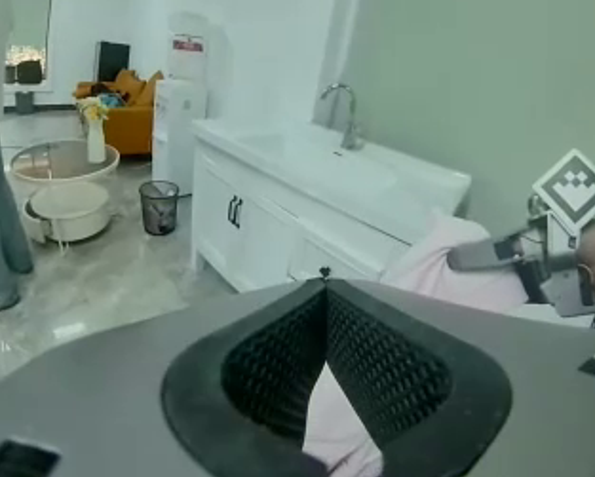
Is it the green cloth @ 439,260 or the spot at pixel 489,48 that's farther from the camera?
not in frame
